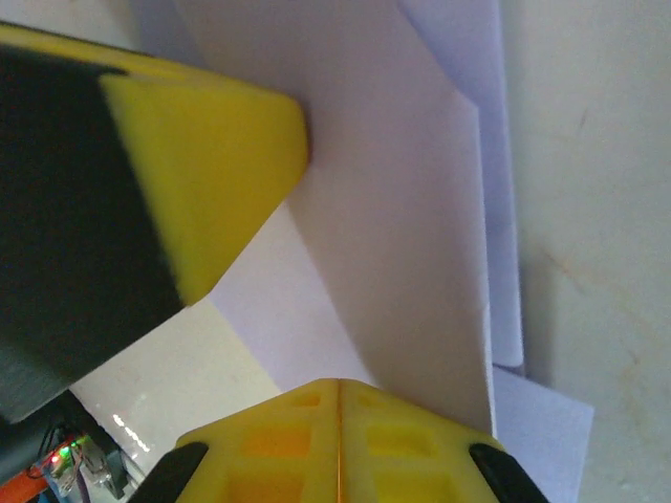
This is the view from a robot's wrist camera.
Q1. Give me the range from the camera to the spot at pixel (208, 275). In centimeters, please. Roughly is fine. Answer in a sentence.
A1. Measured from the camera, the spot at pixel (208, 275) is 7 cm away.

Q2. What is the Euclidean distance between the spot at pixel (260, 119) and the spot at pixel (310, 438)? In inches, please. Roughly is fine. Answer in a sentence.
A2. The 3D distance between the spot at pixel (260, 119) and the spot at pixel (310, 438) comes to 2 in.

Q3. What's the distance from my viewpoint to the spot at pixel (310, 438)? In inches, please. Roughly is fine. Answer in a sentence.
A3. The spot at pixel (310, 438) has a depth from the camera of 3 in.

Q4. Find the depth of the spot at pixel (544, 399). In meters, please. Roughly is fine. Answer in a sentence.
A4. The camera is separated from the spot at pixel (544, 399) by 0.08 m.

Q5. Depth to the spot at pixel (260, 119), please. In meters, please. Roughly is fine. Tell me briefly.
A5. The depth of the spot at pixel (260, 119) is 0.07 m.

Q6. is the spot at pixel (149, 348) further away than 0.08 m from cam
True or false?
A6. true

